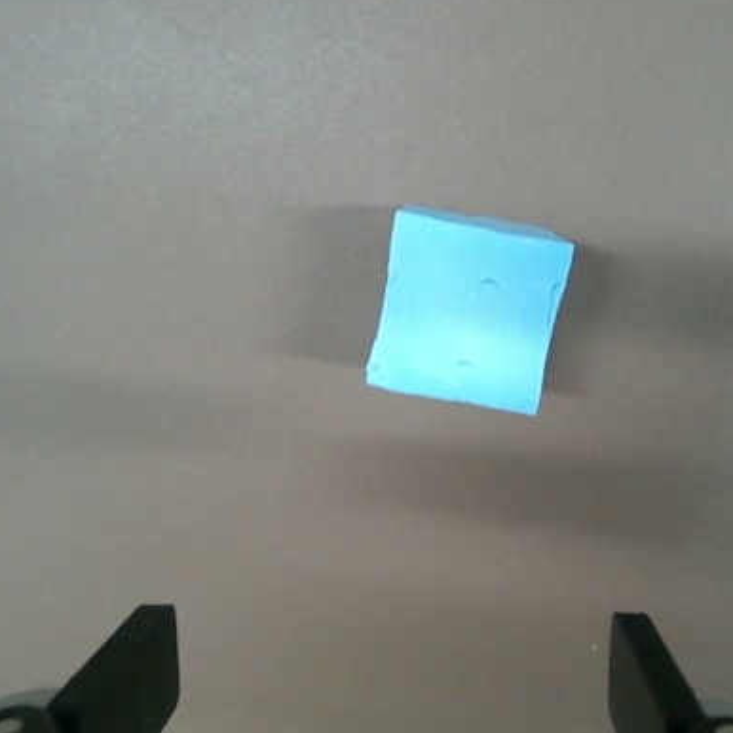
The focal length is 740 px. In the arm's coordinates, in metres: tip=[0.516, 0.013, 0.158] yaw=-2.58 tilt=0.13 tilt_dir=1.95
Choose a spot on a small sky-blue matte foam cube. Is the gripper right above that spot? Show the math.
Small sky-blue matte foam cube: at (475, 287)
Going straight down, the gripper lands at: (425, 439)
Offset right in the image ≈ 0.021 m
Offset up in the image ≈ 0.072 m
Image right, in the arm's axes = (cos(yaw), sin(yaw)) = (cos(-2.58), sin(-2.58)) = (-0.846, -0.533)
Image up, in the arm's axes = (-sin(yaw), cos(yaw)) = (0.533, -0.846)
Move = offset right × image right + offset up × image up = 0.021 × (-0.846, -0.533) + 0.072 × (0.533, -0.846) = (0.021, -0.072) m
Goal = tip + move = (0.516, 0.013) + (0.021, -0.072) = (0.537, -0.059) m
Distance to move = √(0.021² + (-0.072)²) = 0.075 m
Lined up (within 0.02 m)? 0.075 ≥ 0.02, so no
